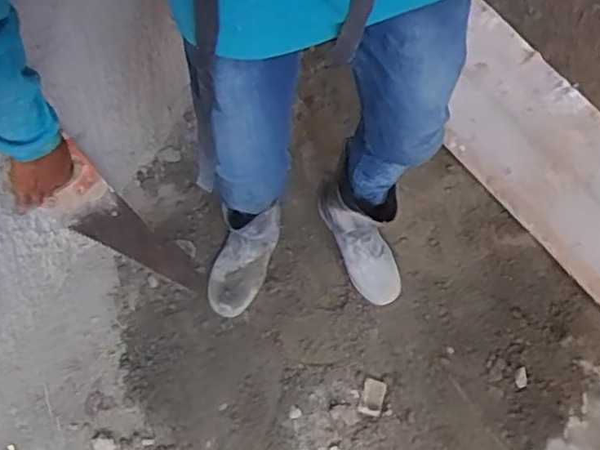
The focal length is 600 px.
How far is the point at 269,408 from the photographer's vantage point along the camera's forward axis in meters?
1.147

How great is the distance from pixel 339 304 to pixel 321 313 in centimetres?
4.1

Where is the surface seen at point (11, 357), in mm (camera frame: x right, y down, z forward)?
(-509, 233, 1028)

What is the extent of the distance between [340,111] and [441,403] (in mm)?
653

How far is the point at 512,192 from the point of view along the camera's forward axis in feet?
4.200

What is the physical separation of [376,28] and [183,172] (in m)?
0.696

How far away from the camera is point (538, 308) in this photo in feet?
4.018

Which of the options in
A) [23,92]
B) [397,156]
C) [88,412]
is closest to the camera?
[23,92]

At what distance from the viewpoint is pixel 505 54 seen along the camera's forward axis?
1381mm

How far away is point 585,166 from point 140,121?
0.933 m

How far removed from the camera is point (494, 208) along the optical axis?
4.175 feet

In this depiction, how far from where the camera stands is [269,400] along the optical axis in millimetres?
1151

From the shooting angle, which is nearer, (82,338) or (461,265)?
(82,338)

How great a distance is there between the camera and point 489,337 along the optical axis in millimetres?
1215

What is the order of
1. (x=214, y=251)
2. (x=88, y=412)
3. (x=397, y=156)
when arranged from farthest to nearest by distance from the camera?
(x=214, y=251)
(x=88, y=412)
(x=397, y=156)

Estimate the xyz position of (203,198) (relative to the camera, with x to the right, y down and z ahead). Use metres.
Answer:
(-0.205, -0.055, 1.261)

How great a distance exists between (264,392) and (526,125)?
0.804 metres

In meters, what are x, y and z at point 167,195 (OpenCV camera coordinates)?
(-0.277, -0.061, 1.239)

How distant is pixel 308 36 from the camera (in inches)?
23.88

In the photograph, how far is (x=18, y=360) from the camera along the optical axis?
104.5cm

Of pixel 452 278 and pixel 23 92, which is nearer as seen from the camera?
pixel 23 92

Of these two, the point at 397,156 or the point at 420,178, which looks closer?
the point at 397,156

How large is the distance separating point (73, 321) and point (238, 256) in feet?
1.101
